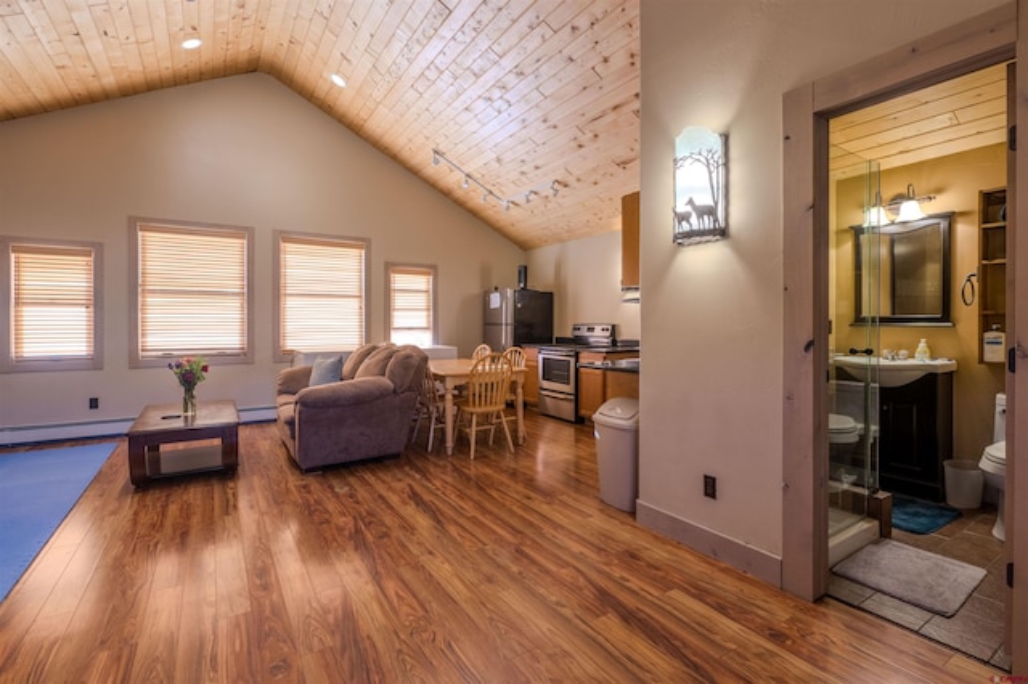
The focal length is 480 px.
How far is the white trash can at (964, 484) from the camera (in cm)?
294.3
